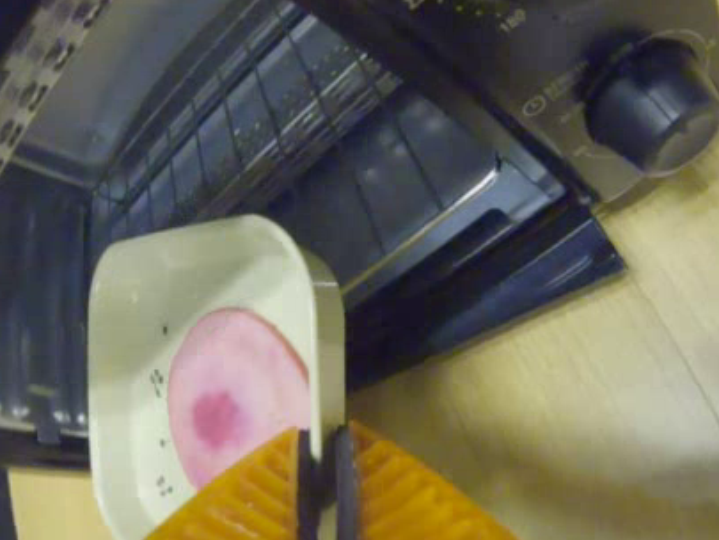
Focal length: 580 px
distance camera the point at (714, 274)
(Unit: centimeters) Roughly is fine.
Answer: About 18 centimeters
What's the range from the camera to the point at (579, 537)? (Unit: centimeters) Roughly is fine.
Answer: About 19 centimeters
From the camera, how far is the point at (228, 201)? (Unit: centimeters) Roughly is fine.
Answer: About 29 centimeters
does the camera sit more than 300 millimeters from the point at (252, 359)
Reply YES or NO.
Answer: NO
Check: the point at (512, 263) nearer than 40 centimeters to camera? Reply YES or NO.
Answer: YES
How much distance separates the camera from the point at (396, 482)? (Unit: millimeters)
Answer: About 120 millimeters
